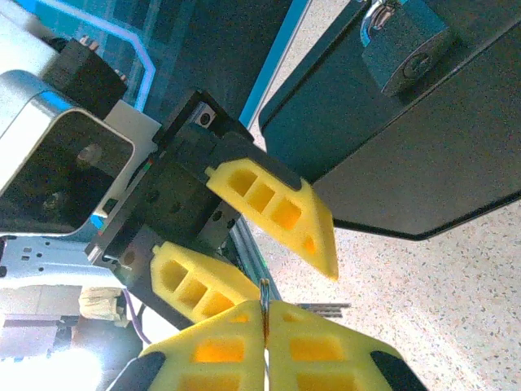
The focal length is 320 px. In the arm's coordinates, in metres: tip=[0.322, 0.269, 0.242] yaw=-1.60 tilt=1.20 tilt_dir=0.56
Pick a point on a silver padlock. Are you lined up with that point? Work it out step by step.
Silver padlock: at (403, 41)
Where the gripper would land if lowered straight down: right of the picture
Error right in the picture: about 0.040 m, ignoring height (the point only appears left of the landing spot because of the viewpoint)
Error up in the picture: about 0.103 m
Picture right, in the arm's axes = (cos(yaw), sin(yaw)) = (cos(-1.60), sin(-1.60)) = (-0.029, -1.000)
Picture up, in the arm's axes = (-sin(yaw), cos(yaw)) = (1.000, -0.029)
Move = error right * picture right + error up * picture up = 0.040 * (-0.029, -1.000) + 0.103 * (1.000, -0.029) = (0.102, -0.043) m
Goal = tip + move = (0.322, 0.269) + (0.102, -0.043) = (0.424, 0.226) m
Length of the move = sqrt(0.102^2 + (-0.043)^2) = 0.111 m
Lined up (within 0.02 m)? 0.111 >= 0.02, so no
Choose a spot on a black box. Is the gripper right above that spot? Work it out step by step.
Black box: at (423, 138)
Where the gripper would land if lowered straight down: right of the picture
Error right in the picture: about 0.020 m, ignoring height (the point only appears left of the landing spot because of the viewpoint)
Error up in the picture: about 0.084 m
Picture right, in the arm's axes = (cos(yaw), sin(yaw)) = (cos(-1.60), sin(-1.60)) = (-0.029, -1.000)
Picture up, in the arm's axes = (-sin(yaw), cos(yaw)) = (1.000, -0.029)
Move = error right * picture right + error up * picture up = 0.020 * (-0.029, -1.000) + 0.084 * (1.000, -0.029) = (0.083, -0.022) m
Goal = tip + move = (0.322, 0.269) + (0.083, -0.022) = (0.405, 0.247) m
Length of the move = sqrt(0.083^2 + (-0.022)^2) = 0.086 m
Lined up (within 0.02 m)? 0.086 >= 0.02, so no
